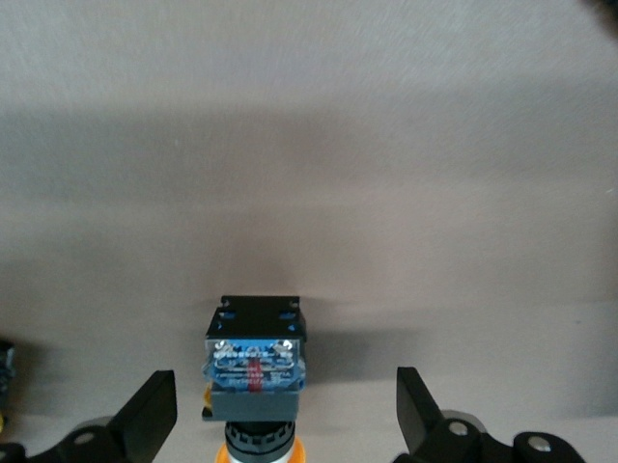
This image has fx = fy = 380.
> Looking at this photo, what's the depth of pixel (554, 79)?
4.9 inches
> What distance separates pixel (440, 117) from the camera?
5.0 inches
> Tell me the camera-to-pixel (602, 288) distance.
6.2 inches
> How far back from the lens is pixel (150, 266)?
5.8 inches
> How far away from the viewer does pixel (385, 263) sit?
5.9 inches
